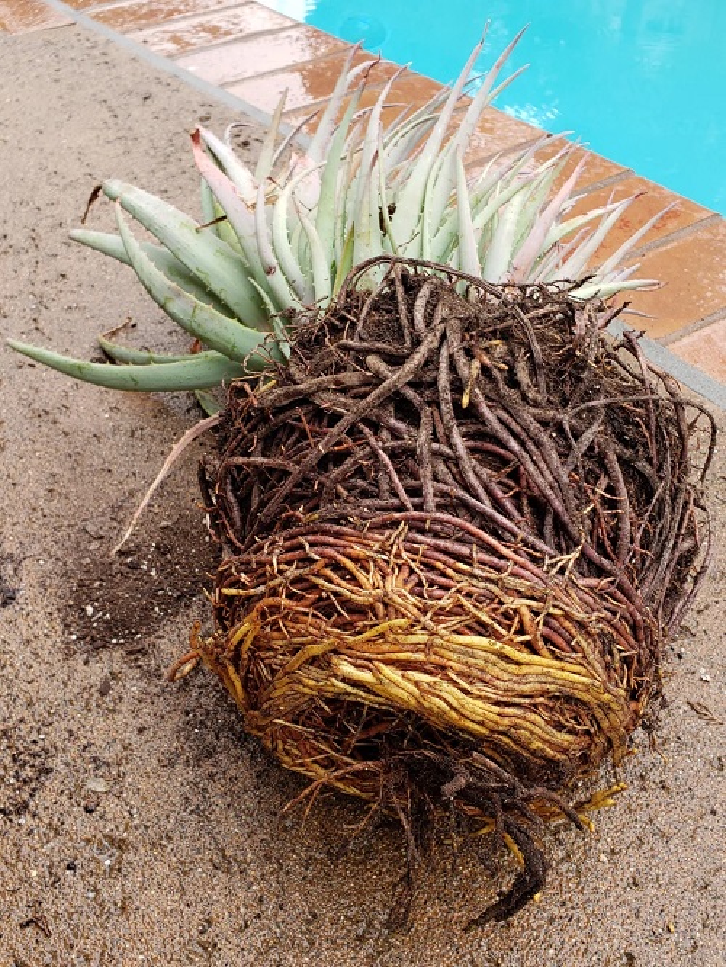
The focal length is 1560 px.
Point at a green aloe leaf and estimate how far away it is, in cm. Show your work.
Pixel: (138, 375)
Endpoints: (7, 343), (243, 375)
Apparent size = sqrt((243 - 7)**2 + (375 - 343)**2) = 238 px
True size ~ 16.5 cm
Distance = focal length * true size / apparent size = 1560 * 16.5 / 238 = 108.2 cm
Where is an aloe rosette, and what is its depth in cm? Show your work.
Pixel: (340, 228)
Endpoints: (13, 341), (632, 198)
Apparent size = sqrt((632 - 13)**2 + (341 - 198)**2) = 635 px
True size ~ 43.4 cm
Distance = focal length * true size / apparent size = 1560 * 43.4 / 635 = 106.6 cm
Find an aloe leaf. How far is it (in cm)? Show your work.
Pixel: (429, 157)
Endpoints: (397, 235), (482, 38)
Apparent size = sqrt((482 - 397)**2 + (235 - 38)**2) = 215 px
True size ~ 14.4 cm
Distance = focal length * true size / apparent size = 1560 * 14.4 / 215 = 104.5 cm
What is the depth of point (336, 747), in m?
0.885
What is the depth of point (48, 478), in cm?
118.7
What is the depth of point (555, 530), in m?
0.876
